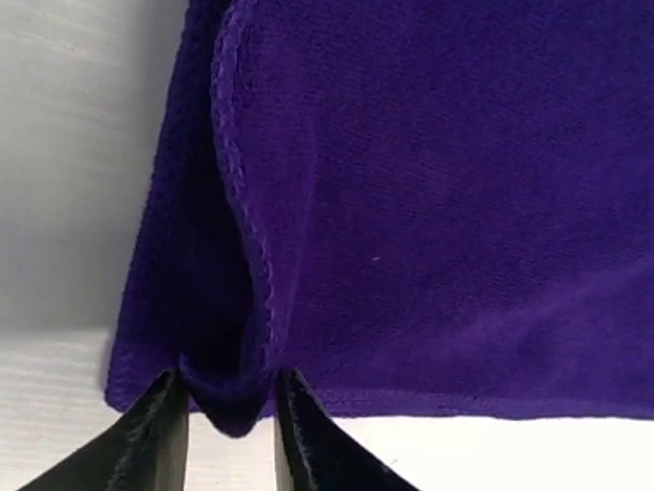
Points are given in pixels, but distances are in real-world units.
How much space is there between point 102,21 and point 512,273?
12.4cm

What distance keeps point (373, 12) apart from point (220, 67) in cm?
3.4

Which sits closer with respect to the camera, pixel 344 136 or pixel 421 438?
pixel 344 136

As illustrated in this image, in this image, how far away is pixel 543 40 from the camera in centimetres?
15.4

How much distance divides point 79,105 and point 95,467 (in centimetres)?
7.0

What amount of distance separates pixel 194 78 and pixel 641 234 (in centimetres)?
14.3

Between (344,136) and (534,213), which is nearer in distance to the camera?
(344,136)

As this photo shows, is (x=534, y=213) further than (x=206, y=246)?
Yes

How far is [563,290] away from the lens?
0.20 meters

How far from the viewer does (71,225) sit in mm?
137

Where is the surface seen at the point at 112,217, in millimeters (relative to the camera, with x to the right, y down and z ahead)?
(-46, -6, 140)

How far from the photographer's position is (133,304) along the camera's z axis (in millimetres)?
145

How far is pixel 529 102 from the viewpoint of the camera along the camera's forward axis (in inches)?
6.39

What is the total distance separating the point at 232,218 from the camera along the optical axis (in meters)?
0.14

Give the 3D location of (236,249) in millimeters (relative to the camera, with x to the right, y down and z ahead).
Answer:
(-20, 1, 147)

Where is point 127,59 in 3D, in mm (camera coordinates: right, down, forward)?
(-38, -35, 124)

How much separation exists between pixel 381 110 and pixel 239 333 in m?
0.06

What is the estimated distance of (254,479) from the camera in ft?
0.68

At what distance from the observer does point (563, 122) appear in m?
0.17

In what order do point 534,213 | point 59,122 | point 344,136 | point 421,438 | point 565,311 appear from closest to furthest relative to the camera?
1. point 59,122
2. point 344,136
3. point 534,213
4. point 565,311
5. point 421,438

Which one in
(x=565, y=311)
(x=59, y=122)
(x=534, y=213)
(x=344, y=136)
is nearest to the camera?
(x=59, y=122)

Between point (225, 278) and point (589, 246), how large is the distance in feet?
0.35

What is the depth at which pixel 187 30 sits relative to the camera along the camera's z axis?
123 mm
